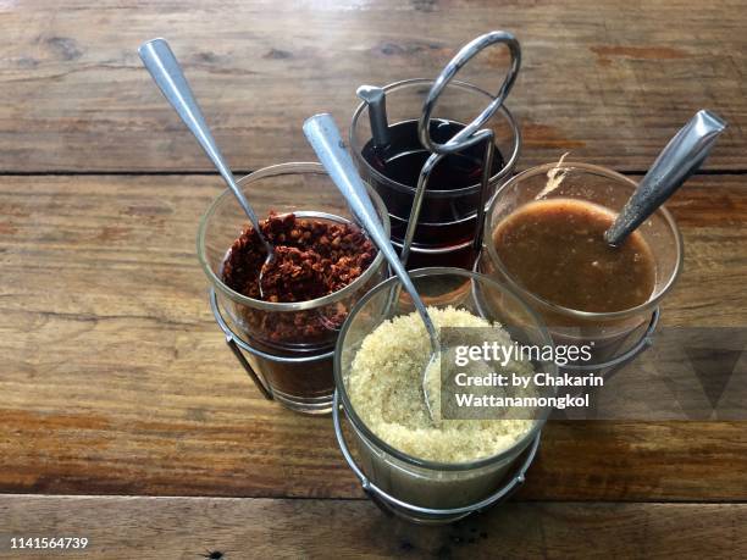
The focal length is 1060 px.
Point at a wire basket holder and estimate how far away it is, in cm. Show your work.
Position in the image: (466, 133)
Endpoints: (405, 262), (496, 31)
Apparent span = sqrt((496 - 405)^2 + (262 - 31)^2) = 248 px
Physical span ≈ 8.1 cm
Depth = focal length * physical span / apparent span = 1060 * 8.1 / 248 = 34.6 cm
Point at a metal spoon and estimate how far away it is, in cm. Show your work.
Position in the image: (365, 214)
Endpoints: (316, 116), (431, 419)
Apparent span = sqrt((431 - 316)^2 + (419 - 116)^2) = 324 px
Physical span ≈ 11.4 cm
Depth = focal length * physical span / apparent span = 1060 * 11.4 / 324 = 37.3 cm
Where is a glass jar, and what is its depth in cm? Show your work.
Position in the image: (400, 465)
Endpoints: (422, 519), (449, 270)
Apparent span = sqrt((449 - 422)^2 + (519 - 270)^2) = 250 px
Physical span ≈ 8.4 cm
Depth = focal length * physical span / apparent span = 1060 * 8.4 / 250 = 35.6 cm
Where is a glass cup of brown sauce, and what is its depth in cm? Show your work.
Position in the image: (580, 255)
Endpoints: (504, 184), (651, 321)
Apparent span = sqrt((651 - 504)^2 + (321 - 184)^2) = 201 px
Physical span ≈ 7.3 cm
Depth = focal length * physical span / apparent span = 1060 * 7.3 / 201 = 38.5 cm
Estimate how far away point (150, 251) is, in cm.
44.1
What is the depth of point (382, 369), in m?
0.354
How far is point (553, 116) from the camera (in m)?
0.487
